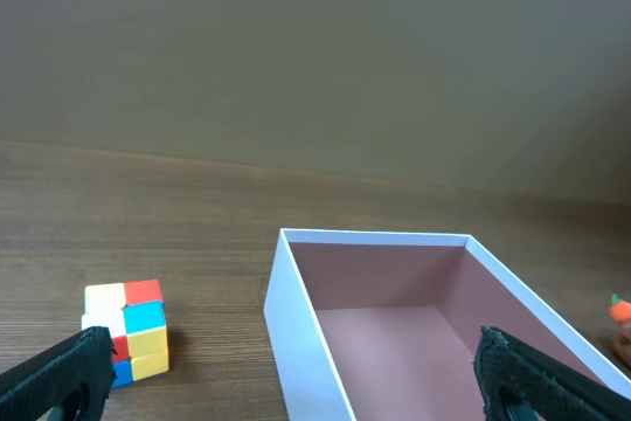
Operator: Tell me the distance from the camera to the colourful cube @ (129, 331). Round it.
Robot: 24 centimetres
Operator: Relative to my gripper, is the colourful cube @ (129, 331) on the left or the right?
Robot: Left
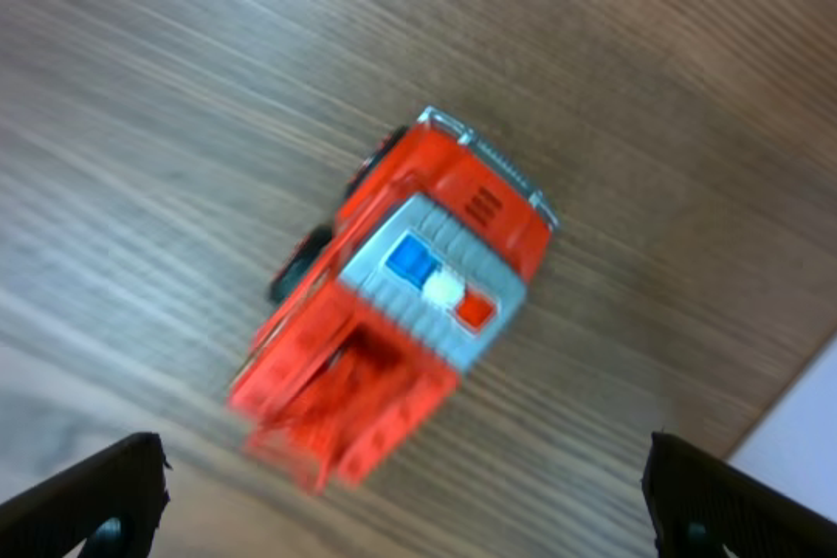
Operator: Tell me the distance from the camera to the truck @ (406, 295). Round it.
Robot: 12 centimetres
